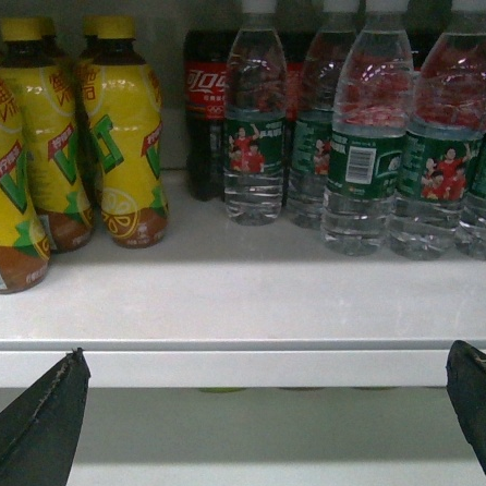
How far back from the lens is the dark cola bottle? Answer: I'd say 19.3 inches.
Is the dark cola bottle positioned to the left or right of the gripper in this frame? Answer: I'd say left.
